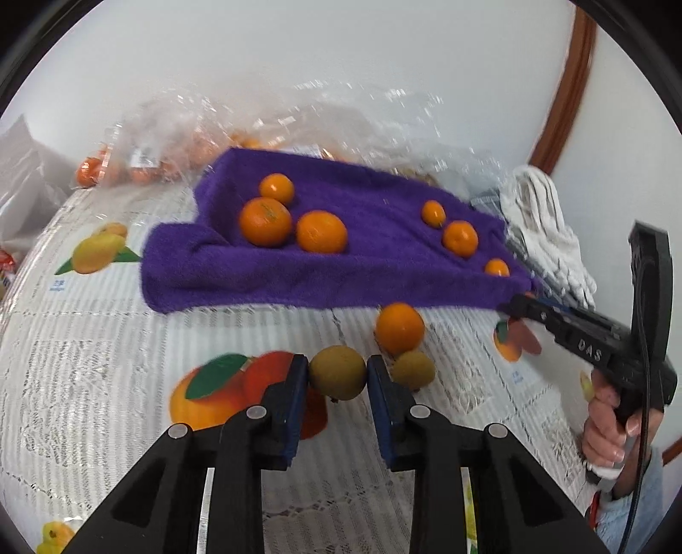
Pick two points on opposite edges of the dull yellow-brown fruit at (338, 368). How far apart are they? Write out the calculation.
Real size ≈ 2.4 cm
Edge pixels: (338, 345), (338, 399)
Apparent size = 399 − 345 = 54 px
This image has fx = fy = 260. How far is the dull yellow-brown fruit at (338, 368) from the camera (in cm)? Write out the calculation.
Depth = focal length × real size / apparent size = 260 × 2.4 / 54 = 11.6 cm
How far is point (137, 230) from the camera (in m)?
0.176
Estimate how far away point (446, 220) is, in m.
0.334
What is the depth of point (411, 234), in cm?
28.2
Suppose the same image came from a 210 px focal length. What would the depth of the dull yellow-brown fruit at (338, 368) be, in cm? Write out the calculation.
Depth = focal length × real size / apparent size = 210 × 2.4 / 54 = 9.3 cm
